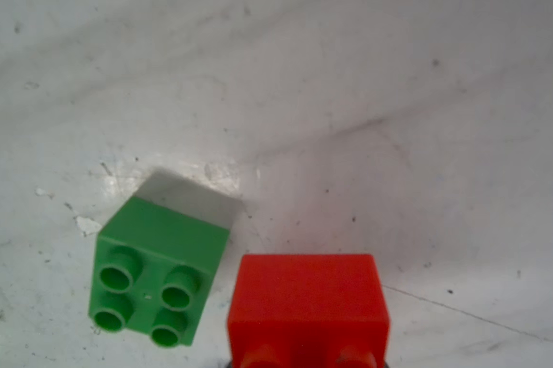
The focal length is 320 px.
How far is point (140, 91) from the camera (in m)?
0.086
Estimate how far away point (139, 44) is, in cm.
8.1
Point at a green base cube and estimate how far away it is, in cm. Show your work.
Location: (159, 249)
Edge pixels: (95, 255), (208, 293)
Span in pixels = √((208 − 95)² + (293 − 255)²) = 119 px
Physical span ≈ 3.1 cm
Distance = focal length × physical span ÷ span in pixels = 320 × 3.1 ÷ 119 = 8.3 cm
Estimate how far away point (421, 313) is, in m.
0.123
